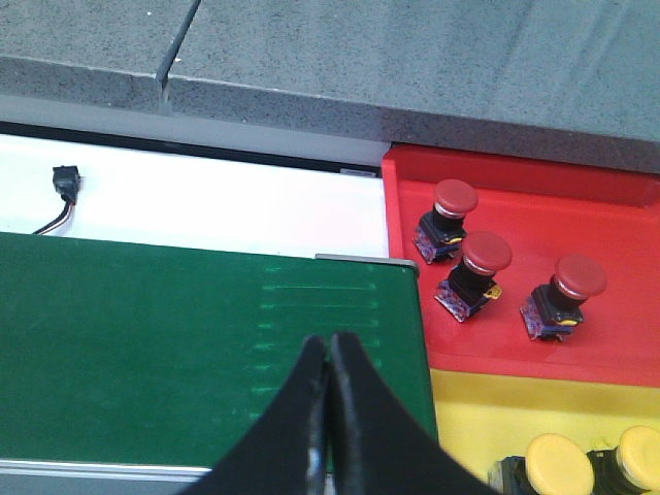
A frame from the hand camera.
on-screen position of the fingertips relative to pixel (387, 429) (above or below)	Above.
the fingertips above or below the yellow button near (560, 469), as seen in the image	Above.
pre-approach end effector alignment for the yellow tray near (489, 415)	Right by 12 centimeters, then down by 19 centimeters.
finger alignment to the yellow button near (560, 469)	Right by 12 centimeters, then down by 15 centimeters.
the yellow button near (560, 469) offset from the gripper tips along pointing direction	12 centimeters.
